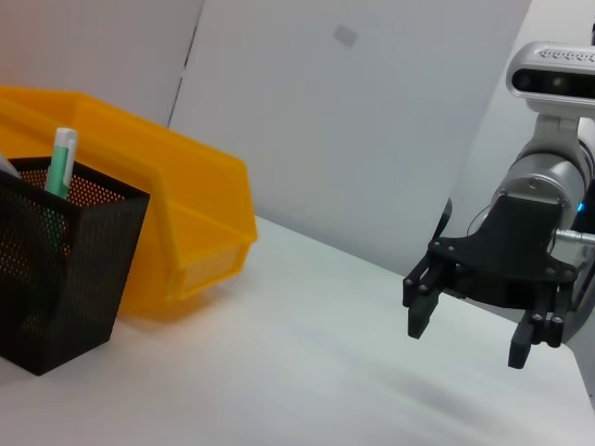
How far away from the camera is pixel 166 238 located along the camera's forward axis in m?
0.46

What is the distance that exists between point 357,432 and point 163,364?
14.0 cm

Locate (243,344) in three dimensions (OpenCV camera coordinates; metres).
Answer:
(-0.042, 0.096, 0.517)

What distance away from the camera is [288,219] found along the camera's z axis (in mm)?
918

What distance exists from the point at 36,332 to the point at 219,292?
22.9cm

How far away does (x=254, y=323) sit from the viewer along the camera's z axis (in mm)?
562

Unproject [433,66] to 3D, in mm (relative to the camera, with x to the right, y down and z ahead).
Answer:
(172, -197, 842)

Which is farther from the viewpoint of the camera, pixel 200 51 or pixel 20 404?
pixel 200 51

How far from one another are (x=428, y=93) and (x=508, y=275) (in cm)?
48.8

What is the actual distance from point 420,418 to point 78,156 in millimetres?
319

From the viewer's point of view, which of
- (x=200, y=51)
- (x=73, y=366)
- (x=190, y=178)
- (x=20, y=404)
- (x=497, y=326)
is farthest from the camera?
(x=200, y=51)

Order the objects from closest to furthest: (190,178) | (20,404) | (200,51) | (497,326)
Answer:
(20,404), (190,178), (497,326), (200,51)

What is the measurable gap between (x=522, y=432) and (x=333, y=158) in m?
0.46

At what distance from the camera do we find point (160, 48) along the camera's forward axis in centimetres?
81.6

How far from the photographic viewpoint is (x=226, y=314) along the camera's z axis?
0.56 metres

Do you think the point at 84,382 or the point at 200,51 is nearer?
the point at 84,382

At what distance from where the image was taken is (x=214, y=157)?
583mm

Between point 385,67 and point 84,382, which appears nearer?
point 84,382

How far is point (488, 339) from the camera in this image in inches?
28.60

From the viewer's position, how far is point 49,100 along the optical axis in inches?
22.97

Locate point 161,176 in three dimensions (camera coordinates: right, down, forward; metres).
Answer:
(-0.093, -0.032, 0.453)

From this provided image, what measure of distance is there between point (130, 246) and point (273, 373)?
0.478ft

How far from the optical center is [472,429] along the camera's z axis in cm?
51.0
